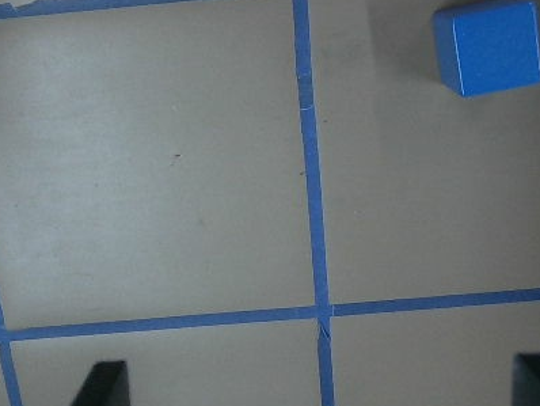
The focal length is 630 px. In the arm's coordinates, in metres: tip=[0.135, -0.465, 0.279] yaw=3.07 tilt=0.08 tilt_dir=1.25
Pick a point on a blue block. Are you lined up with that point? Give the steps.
Blue block: pixel (489, 52)
Going straight down, the gripper lands at: (295, 150)
Gap right in the picture ≈ 0.114 m
Gap up in the picture ≈ 0.067 m
Picture right, in the arm's axes = (cos(yaw), sin(yaw)) = (cos(3.07), sin(3.07)) = (-0.997, 0.072)
Picture up, in the arm's axes = (-sin(yaw), cos(yaw)) = (-0.072, -0.997)
Move = gap right × picture right + gap up × picture up = 0.114 × (-0.997, 0.072) + 0.067 × (-0.072, -0.997) = (-0.118, -0.059) m
Target = tip + move = (0.135, -0.465) + (-0.118, -0.059) = (0.017, -0.524) m
Distance to move = √((-0.118)² + (-0.059)²) = 0.132 m
Lined up (within 0.02 m)? 0.132 ≥ 0.02, so no
